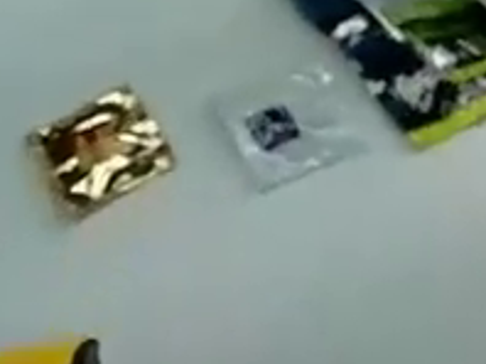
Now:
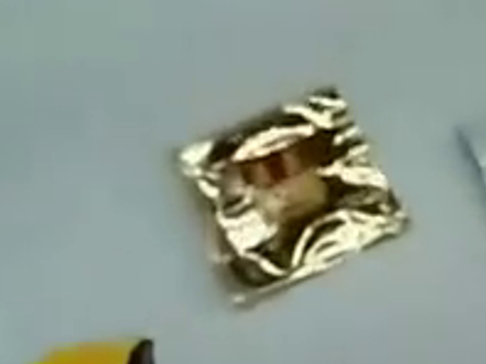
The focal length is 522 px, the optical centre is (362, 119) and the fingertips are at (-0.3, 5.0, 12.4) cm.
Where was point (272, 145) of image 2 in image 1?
[89, 124]
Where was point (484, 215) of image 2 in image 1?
[229, 152]
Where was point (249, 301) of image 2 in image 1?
[72, 221]
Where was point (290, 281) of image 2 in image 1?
[98, 205]
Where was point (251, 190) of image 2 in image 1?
[76, 154]
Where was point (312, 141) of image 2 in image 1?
[114, 120]
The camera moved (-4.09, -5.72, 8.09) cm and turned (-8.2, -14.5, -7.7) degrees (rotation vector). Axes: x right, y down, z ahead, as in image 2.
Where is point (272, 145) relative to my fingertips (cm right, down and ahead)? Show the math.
Same point in image 1: (89, 124)
Lens distortion: significant, but it mostly cancels in the depth
Corrected for the turn = (89, 124) rotated by (8.2, 14.5, 7.7) degrees = (244, 26)
Shift in y = 26 - 145 = -119 px
Pixels from centre = 26 - 119 = -93 px
Depth = (focal length * move down - pixels from centre * move ahead) / shift = (522 * (-5.72) - (-93) * 8.09) / (-119) = (-2985.84 - (-752.37)) / (-119) = -2233.47 / (-119) = 18.8 cm
Right of the camera = (x - centre x) * depth / focal length = (272 - 362) * 18.8 / 522 = -3.2 cm
Down from the camera = (y - centre y) * depth / focal length = (145 - 119) * 18.8 / 522 = 0.9 cm
From the fingertips = (right, down, depth) - fingertips = (-3.2, 0.9, 18.8) - (-0.3, 5.0, 12.4) = (-2.9, -4.1, 6.4) cm
Between the fingers? no
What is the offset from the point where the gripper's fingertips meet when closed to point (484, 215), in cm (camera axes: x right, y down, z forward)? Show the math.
Same point in image 1: (229, 152)
Lens distortion: small
Corrected for the turn = (229, 152) rotated by (8.2, 14.5, 7.7) degrees = (365, 68)
Shift in y = 68 - 215 = -147 px
Pixels from centre = 68 - 119 = -51 px
Depth = (focal length * move down - pixels from centre * move ahead) / shift = (522 * (-5.72) - (-51) * 8.09) / (-147) = (-2985.84 - (-412.59)) / (-147) = -2573.25 / (-147) = 17.5 cm
Right of the camera ≈ 4.3 cm
Down from the camera ≈ 3.3 cm
From the fingertips = (right, down, depth) - fingertips = (4.3, 3.3, 17.5) - (-0.3, 5.0, 12.4) = (4.6, -1.7, 5.1) cm
Between the fingers? no
